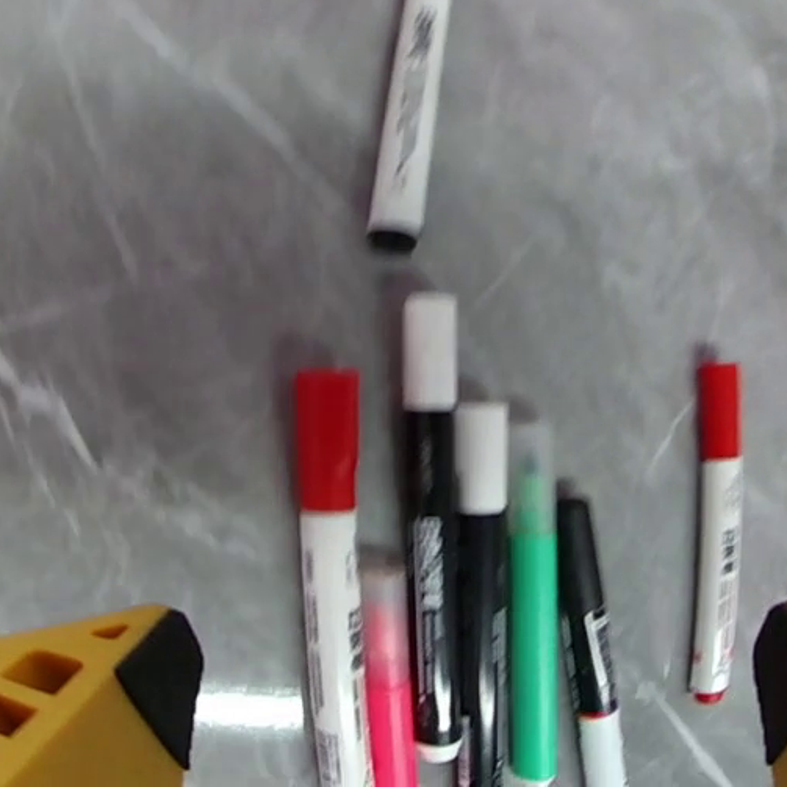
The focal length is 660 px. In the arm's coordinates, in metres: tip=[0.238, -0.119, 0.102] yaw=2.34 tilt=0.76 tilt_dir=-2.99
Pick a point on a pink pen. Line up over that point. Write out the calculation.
Pink pen: pixel (382, 573)
Where the gripper would land: (337, 547)
Offset right in the picture ≈ 0.016 m
Offset up in the picture ≈ -0.011 m
Picture right, in the arm's axes = (cos(yaw), sin(yaw)) = (cos(2.34), sin(2.34)) = (-0.696, 0.718)
Picture up, in the arm's axes = (-sin(yaw), cos(yaw)) = (-0.718, -0.696)
Move = offset right * picture right + offset up * picture up = 0.016 * (-0.696, 0.718) + (-0.011) * (-0.718, -0.696) = (-0.003, 0.019) m
New position = tip + move = (0.238, -0.119) + (-0.003, 0.019) = (0.235, -0.100) m
Length of the move = sqrt((-0.003)^2 + 0.019^2) = 0.019 m
Already lined up (within 0.02 m)? 0.019 < 0.02, so yes
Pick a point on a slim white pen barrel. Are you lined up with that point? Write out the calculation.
Slim white pen barrel: pixel (722, 474)
Where the gripper would land: (337, 547)
Offset right in the picture ≈ 0.150 m
Offset up in the picture ≈ 0.010 m
Picture right, in the arm's axes = (cos(yaw), sin(yaw)) = (cos(2.34), sin(2.34)) = (-0.696, 0.718)
Picture up, in the arm's axes = (-sin(yaw), cos(yaw)) = (-0.718, -0.696)
Move = offset right * picture right + offset up * picture up = 0.150 * (-0.696, 0.718) + 0.010 * (-0.718, -0.696) = (-0.112, 0.101) m
New position = tip + move = (0.238, -0.119) + (-0.112, 0.101) = (0.126, -0.018) m
Length of the move = sqrt((-0.112)^2 + 0.101^2) = 0.151 m
Lined up (within 0.02 m)? 0.151 >= 0.02, so no
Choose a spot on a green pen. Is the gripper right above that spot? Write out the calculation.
Green pen: pixel (534, 534)
Where the gripper would land: (337, 547)
Offset right in the picture ≈ 0.064 m
Offset up in the picture ≈ -0.002 m
Picture right, in the arm's axes = (cos(yaw), sin(yaw)) = (cos(2.34), sin(2.34)) = (-0.696, 0.718)
Picture up, in the arm's axes = (-sin(yaw), cos(yaw)) = (-0.718, -0.696)
Move = offset right * picture right + offset up * picture up = 0.064 * (-0.696, 0.718) + (-0.002) * (-0.718, -0.696) = (-0.043, 0.047) m
New position = tip + move = (0.238, -0.119) + (-0.043, 0.047) = (0.195, -0.072) m
Length of the move = sqrt((-0.043)^2 + 0.047^2) = 0.064 m
Lined up (within 0.02 m)? 0.064 >= 0.02, so no
